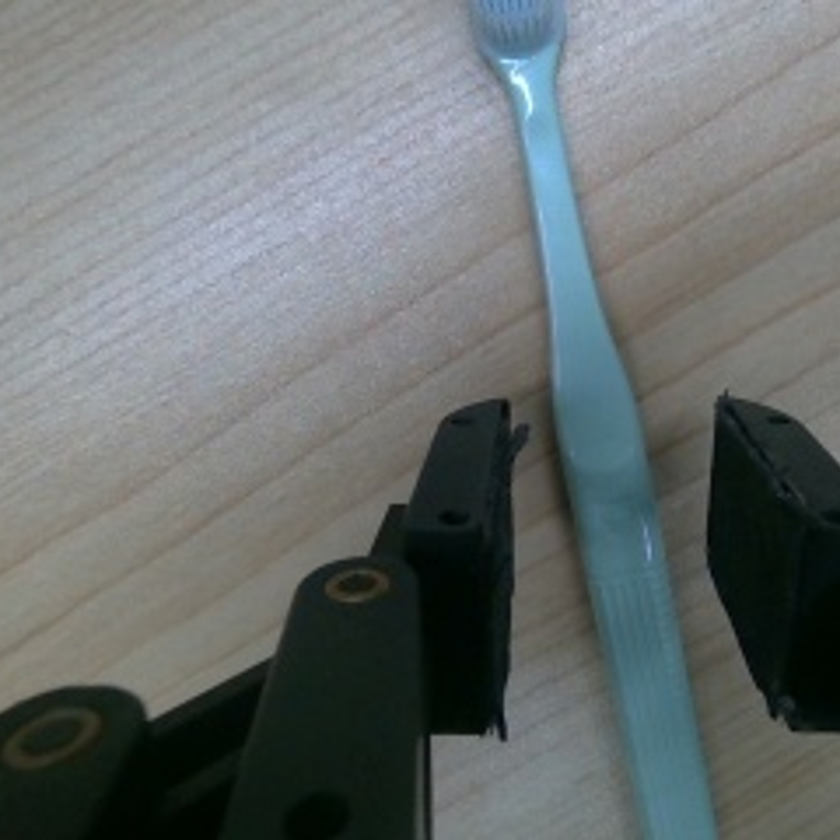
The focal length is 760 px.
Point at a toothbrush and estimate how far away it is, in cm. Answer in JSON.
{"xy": [666, 701], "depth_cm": 12.3}
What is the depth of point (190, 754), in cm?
6.5
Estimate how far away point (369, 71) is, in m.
0.10
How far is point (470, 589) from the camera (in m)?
0.07
